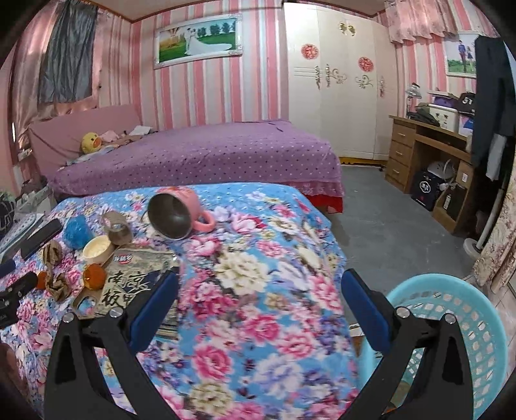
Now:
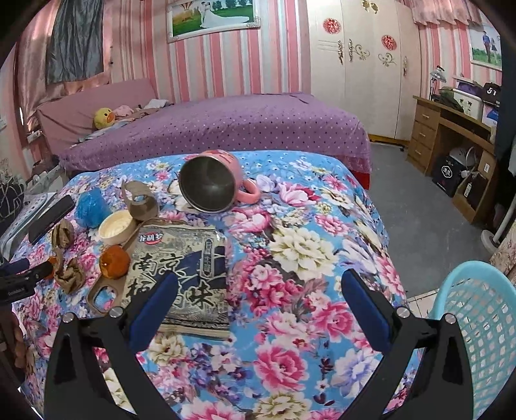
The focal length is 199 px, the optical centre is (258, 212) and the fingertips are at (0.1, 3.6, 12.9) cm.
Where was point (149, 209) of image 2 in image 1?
[125, 236]
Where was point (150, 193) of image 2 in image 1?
[125, 222]
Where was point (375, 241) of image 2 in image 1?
[313, 262]
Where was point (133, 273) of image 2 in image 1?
[108, 285]
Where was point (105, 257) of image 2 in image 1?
[88, 273]
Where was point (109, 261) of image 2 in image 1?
[90, 276]
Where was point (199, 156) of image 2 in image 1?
[162, 193]
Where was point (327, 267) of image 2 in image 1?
[259, 285]
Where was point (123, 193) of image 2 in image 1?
[103, 220]
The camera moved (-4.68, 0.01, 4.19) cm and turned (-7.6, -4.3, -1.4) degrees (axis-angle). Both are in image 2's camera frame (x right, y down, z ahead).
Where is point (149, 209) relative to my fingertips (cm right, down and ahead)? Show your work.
In image 1: (125, 236)
Lens distortion: too large to triangulate
Estimated depth ≈ 24.1 cm
Right of the camera ≈ -14.7 cm
Down from the camera ≈ -0.3 cm
From the fingertips = (right, down, depth) - fingertips = (-14.7, -0.3, 24.1) - (0.1, 3.6, 12.9) = (-14.8, -3.9, 11.2) cm
Between the fingers? no
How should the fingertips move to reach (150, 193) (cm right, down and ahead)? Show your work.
In image 1: (125, 222)
Lens distortion: too large to triangulate
Estimated depth ≈ 24.5 cm
Right of the camera ≈ -14.9 cm
Down from the camera ≈ -2.7 cm
From the fingertips = (right, down, depth) - fingertips = (-14.9, -2.7, 24.5) - (0.1, 3.6, 12.9) = (-15.0, -6.3, 11.6) cm
Between the fingers? no
